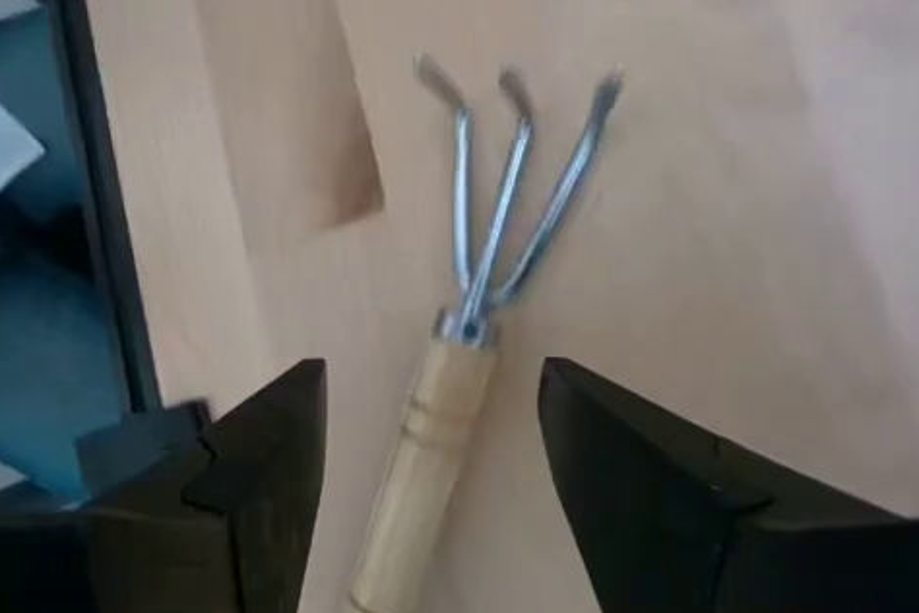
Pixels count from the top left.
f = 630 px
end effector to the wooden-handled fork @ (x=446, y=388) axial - 1.4 inches
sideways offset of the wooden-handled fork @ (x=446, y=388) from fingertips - right 0.3 inches
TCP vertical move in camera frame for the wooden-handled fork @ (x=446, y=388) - down
